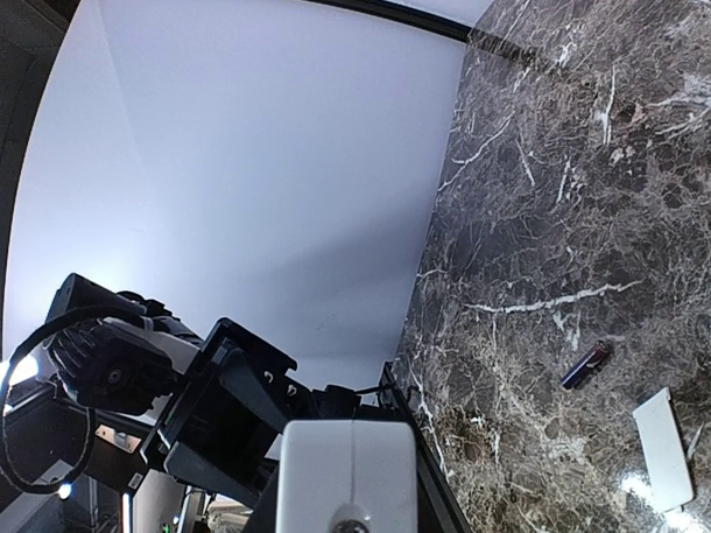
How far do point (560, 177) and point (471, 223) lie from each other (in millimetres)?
205

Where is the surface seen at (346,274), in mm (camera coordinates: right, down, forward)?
(-17, 16, 766)

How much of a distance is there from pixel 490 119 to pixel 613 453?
46.3 cm

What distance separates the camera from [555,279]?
0.297 m

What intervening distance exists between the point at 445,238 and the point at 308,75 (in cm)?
43.3

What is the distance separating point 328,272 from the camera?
0.764 meters

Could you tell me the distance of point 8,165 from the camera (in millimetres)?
2142

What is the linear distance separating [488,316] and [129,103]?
2.622 ft

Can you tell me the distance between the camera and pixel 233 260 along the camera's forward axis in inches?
29.62

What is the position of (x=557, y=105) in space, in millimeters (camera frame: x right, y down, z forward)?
(199, -157, 337)

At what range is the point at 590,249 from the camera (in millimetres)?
258

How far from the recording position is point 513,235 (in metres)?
0.388

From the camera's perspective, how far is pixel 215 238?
0.746 meters

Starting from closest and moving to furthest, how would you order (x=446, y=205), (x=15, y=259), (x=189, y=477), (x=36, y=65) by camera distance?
(x=189, y=477) < (x=446, y=205) < (x=15, y=259) < (x=36, y=65)

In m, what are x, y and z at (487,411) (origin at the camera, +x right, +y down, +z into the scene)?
(0.126, 0.136, 0.349)

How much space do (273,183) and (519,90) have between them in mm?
481

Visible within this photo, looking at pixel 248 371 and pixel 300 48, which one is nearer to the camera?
pixel 248 371

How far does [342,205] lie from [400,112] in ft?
0.731

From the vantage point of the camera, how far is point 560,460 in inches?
8.92

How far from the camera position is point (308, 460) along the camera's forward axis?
0.211ft

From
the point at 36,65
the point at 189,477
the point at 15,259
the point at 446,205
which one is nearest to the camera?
the point at 189,477

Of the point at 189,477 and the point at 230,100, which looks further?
the point at 230,100

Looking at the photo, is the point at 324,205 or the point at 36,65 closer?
the point at 324,205
